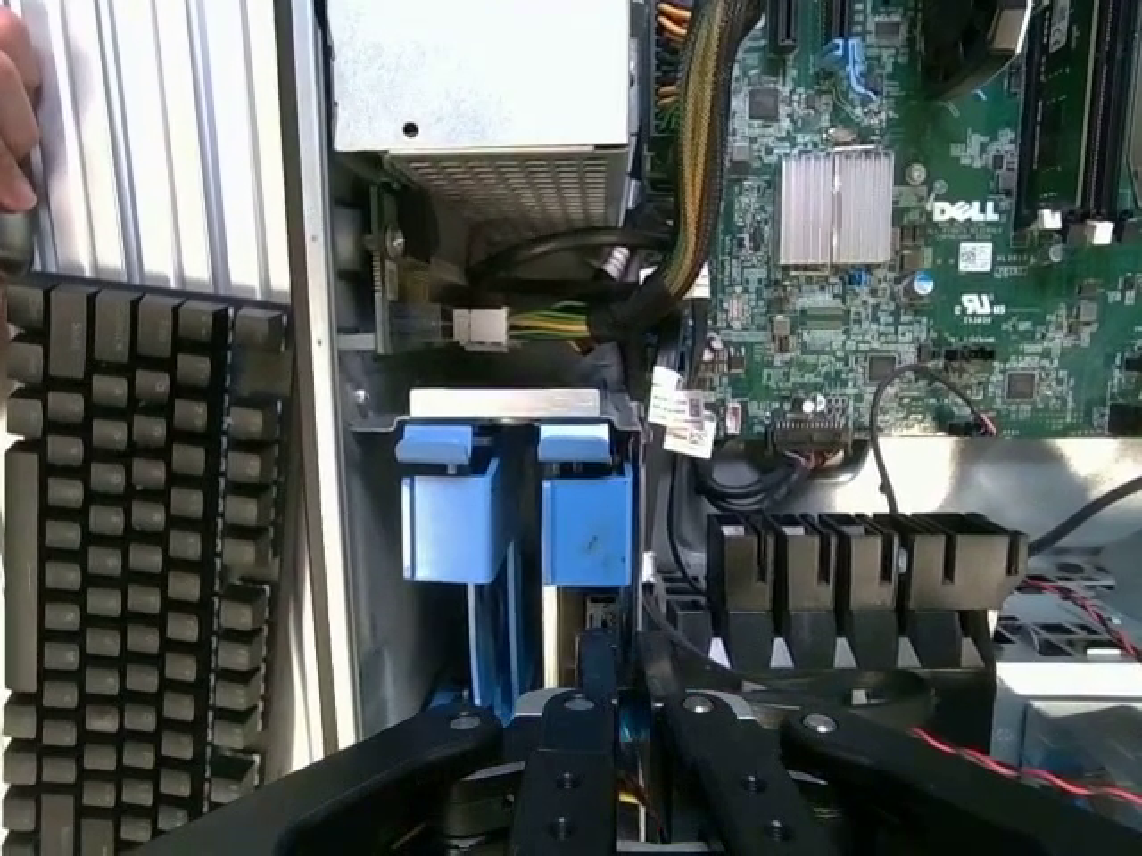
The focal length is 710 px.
- Measure the width of the finned silver heatsink seen at (834, 191) from the image.
A: 0.043 meters
B: 0.067 meters
- A
- Compute the depth of the finned silver heatsink seen at (834, 191) in camera coordinates.
A: 0.178 meters
B: 0.279 meters
- B
- Could you estimate how far the black keyboard seen at (145, 489) is from the camera?
A: 0.308 meters
B: 0.192 meters
C: 0.075 meters
D: 0.120 meters
- A
